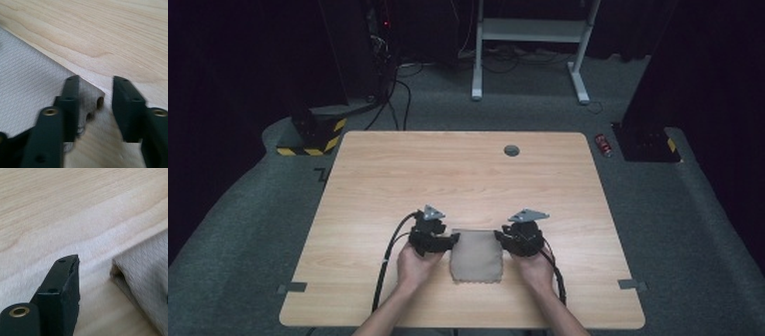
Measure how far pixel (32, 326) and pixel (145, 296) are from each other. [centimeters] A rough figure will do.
Approx. 6 centimeters.
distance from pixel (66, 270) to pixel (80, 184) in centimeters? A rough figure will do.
Approx. 8 centimeters.
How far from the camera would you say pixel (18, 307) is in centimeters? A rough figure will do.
Approx. 7 centimeters.
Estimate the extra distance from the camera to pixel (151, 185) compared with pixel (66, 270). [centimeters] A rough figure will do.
Approx. 7 centimeters.
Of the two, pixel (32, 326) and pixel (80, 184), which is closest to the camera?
Pixel (32, 326).
